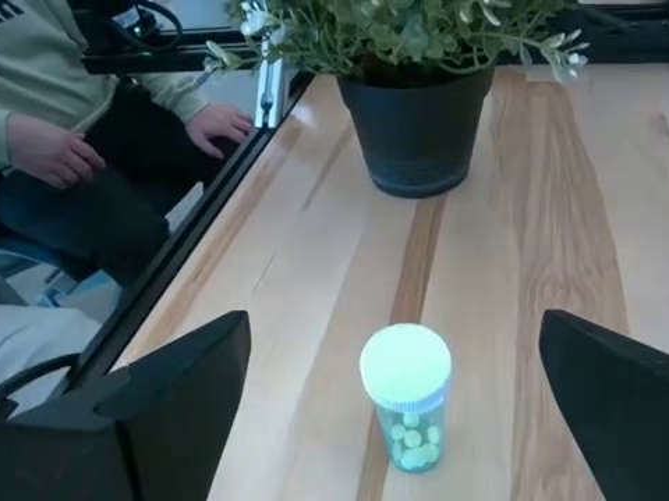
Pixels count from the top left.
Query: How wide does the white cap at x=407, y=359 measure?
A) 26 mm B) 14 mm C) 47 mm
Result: A) 26 mm
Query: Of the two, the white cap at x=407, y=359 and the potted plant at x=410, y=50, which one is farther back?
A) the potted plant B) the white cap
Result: A) the potted plant
